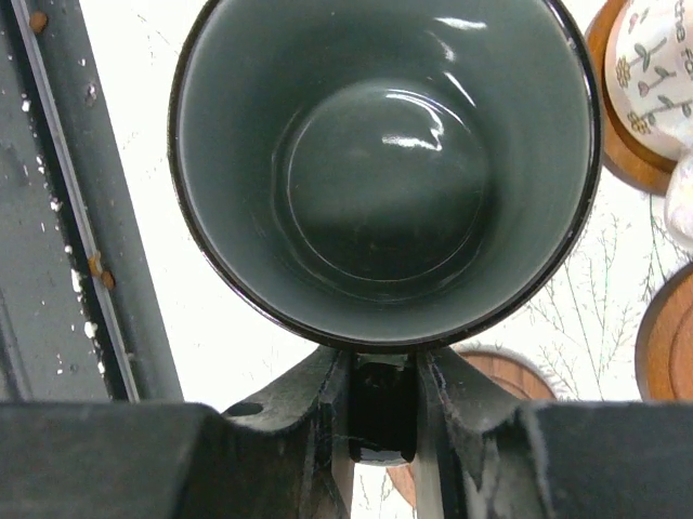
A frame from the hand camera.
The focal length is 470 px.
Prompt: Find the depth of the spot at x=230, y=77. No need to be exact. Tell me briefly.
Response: Measured from the camera, the spot at x=230, y=77 is 11 cm away.

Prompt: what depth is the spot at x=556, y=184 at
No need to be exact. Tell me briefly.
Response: Measured from the camera, the spot at x=556, y=184 is 11 cm away.

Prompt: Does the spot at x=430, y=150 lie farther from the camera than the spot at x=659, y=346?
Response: No

